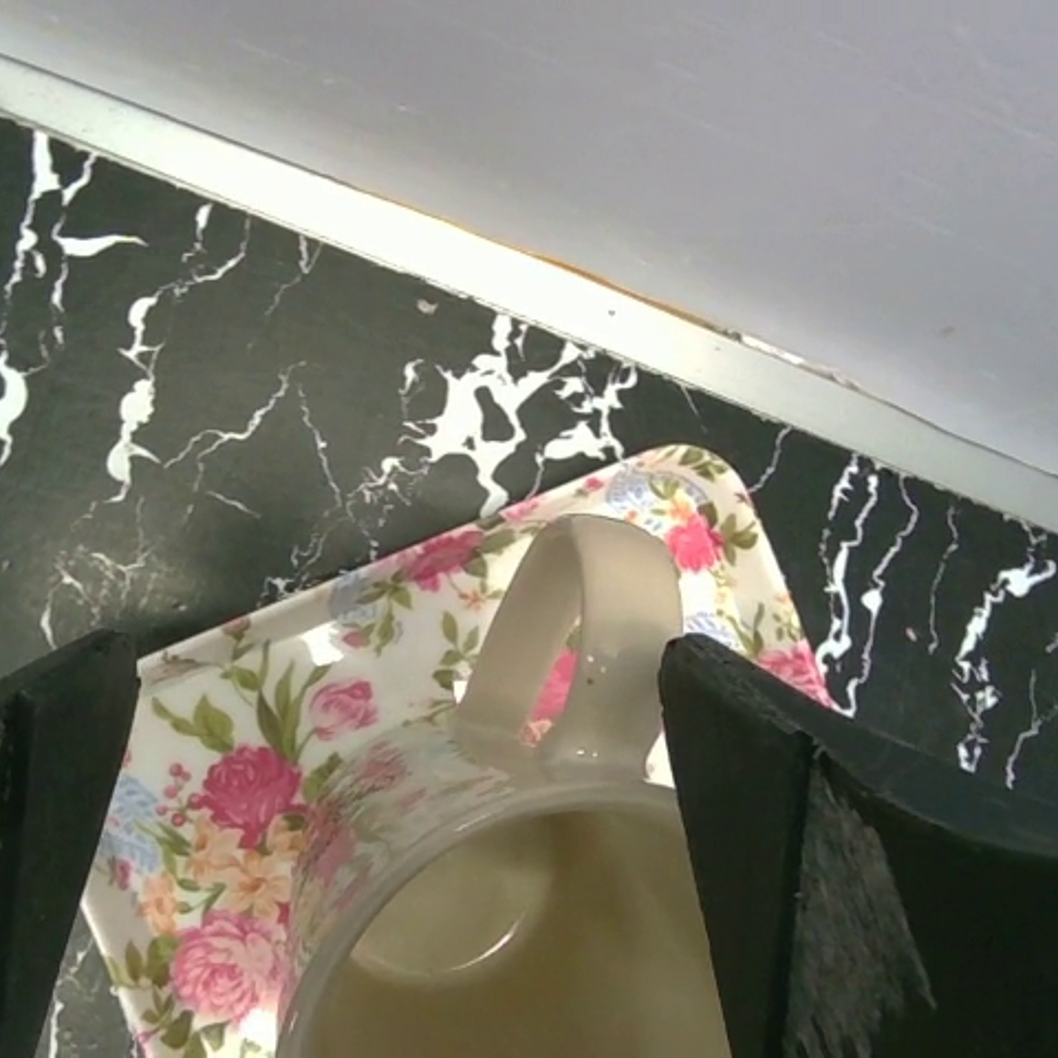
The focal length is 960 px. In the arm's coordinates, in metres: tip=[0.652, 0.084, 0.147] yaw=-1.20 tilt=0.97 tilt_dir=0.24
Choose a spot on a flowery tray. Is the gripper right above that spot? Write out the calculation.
Flowery tray: pixel (287, 684)
Going straight down, the gripper lands at: (327, 639)
Gap right in the image ≈ -0.011 m
Gap up in the image ≈ -0.013 m
Image right, in the arm's axes = (cos(yaw), sin(yaw)) = (cos(-1.20), sin(-1.20)) = (0.362, -0.932)
Image up, in the arm's axes = (-sin(yaw), cos(yaw)) = (0.932, 0.362)
Move = gap right × image right + gap up × image up = -0.011 × (0.362, -0.932) + (-0.013) × (0.932, 0.362) = (-0.016, 0.006) m
New position = tip + move = (0.652, 0.084) + (-0.016, 0.006) = (0.636, 0.090) m
Distance to move = √((-0.016)² + 0.006²) = 0.017 m
Lined up (within 0.02 m)? 0.017 < 0.02, so yes
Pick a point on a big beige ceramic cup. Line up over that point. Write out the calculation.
Big beige ceramic cup: pixel (497, 935)
Going straight down, the gripper lands at: (327, 639)
Gap right in the image ≈ 0.045 m
Gap up in the image ≈ -0.082 m
Image right, in the arm's axes = (cos(yaw), sin(yaw)) = (cos(-1.20), sin(-1.20)) = (0.362, -0.932)
Image up, in the arm's axes = (-sin(yaw), cos(yaw)) = (0.932, 0.362)
Move = gap right × image right + gap up × image up = 0.045 × (0.362, -0.932) + (-0.082) × (0.932, 0.362) = (-0.060, -0.072) m
New position = tip + move = (0.652, 0.084) + (-0.060, -0.072) = (0.592, 0.012) m
Distance to move = √((-0.060)² + (-0.072)²) = 0.094 m
Lined up already (within 0.02 m)? 0.094 ≥ 0.02, so no
